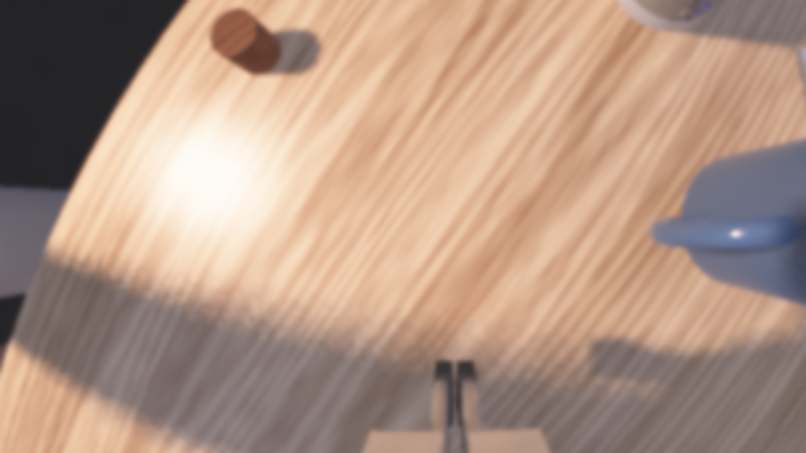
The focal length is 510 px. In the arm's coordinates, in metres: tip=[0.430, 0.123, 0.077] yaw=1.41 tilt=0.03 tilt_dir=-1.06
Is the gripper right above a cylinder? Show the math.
Cylinder: at (245, 41)
Going straight down, the gripper lands at: (458, 322)
Gap right in the image ~ -0.094 m
Gap up in the image ~ 0.132 m
Image right, in the arm's axes = (cos(yaw), sin(yaw)) = (cos(1.41), sin(1.41)) = (0.160, 0.987)
Image up, in the arm's axes = (-sin(yaw), cos(yaw)) = (-0.987, 0.160)
Move = gap right * image right + gap up * image up = -0.094 * (0.160, 0.987) + 0.132 * (-0.987, 0.160) = (-0.145, -0.072) m
Goal = tip + move = (0.430, 0.123) + (-0.145, -0.072) = (0.285, 0.051) m
Distance to move = sqrt((-0.145)**2 + (-0.072)**2) = 0.162 m
Lined up (within 0.02 m)? 0.162 >= 0.02, so no
